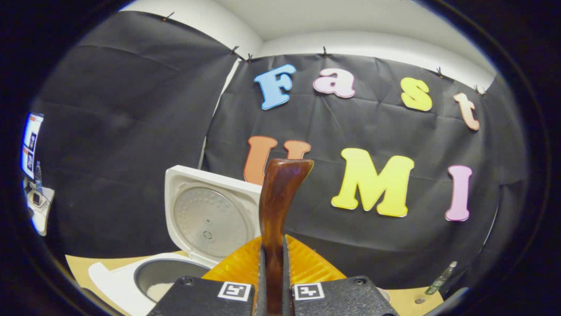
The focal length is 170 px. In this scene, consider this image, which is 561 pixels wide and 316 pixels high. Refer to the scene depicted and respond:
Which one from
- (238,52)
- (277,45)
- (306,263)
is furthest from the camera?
(277,45)

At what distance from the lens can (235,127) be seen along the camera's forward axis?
0.860m

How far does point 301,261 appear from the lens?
8.7 cm

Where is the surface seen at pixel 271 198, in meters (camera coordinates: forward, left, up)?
(0.101, 0.005, -0.028)

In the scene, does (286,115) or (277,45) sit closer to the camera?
(286,115)

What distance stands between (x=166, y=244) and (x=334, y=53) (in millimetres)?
1590

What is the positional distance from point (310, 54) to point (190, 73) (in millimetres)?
716

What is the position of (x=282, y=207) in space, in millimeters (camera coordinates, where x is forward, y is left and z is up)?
(103, -1, -35)

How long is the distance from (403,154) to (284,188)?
74.4 cm

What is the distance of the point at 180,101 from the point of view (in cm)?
70.9

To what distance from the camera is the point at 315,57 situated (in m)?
0.848

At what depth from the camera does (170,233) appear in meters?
0.277

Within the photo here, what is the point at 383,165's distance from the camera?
2.058 ft

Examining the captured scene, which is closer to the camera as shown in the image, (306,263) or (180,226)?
(306,263)

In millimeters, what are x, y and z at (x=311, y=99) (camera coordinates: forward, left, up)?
(798, -158, 337)

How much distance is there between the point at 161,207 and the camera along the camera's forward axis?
0.647 meters

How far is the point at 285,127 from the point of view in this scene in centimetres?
79.8

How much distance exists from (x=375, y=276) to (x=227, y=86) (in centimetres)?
139.3

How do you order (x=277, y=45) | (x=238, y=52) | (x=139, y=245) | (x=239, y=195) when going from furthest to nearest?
(x=277, y=45) > (x=238, y=52) > (x=139, y=245) > (x=239, y=195)

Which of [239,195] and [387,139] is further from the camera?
[387,139]

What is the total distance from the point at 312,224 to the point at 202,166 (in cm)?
65.2

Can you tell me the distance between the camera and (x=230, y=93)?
926 millimetres

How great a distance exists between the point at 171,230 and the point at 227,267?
0.301 meters
